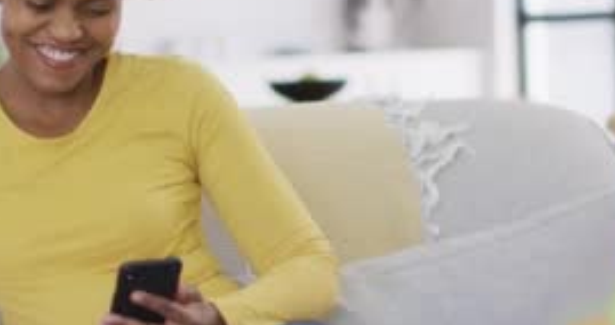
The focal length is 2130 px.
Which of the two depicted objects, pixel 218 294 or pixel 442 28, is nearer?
pixel 218 294

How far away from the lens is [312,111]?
112 inches

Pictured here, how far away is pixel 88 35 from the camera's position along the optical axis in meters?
2.61

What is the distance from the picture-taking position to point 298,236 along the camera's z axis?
2.55 metres

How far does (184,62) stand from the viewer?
2724mm

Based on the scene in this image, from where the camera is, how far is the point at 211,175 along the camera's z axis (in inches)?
103

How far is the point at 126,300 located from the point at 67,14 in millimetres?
448

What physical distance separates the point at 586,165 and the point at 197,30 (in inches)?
202

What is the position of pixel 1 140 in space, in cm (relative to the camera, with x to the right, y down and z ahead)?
(-37, -3, 258)

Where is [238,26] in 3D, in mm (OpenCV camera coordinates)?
(-258, -513, 8027)

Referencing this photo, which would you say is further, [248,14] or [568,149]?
[248,14]

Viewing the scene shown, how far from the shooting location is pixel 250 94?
745cm

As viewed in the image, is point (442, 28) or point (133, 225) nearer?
point (133, 225)

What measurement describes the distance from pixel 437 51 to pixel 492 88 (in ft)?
1.17

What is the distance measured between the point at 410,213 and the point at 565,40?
567 cm

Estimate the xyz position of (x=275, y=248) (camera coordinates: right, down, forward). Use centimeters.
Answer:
(-4, 10, 256)

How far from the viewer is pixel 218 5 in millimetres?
7955

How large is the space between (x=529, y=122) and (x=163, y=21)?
5000mm

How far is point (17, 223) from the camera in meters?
2.52

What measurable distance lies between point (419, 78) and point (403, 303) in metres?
5.54

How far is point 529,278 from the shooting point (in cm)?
260
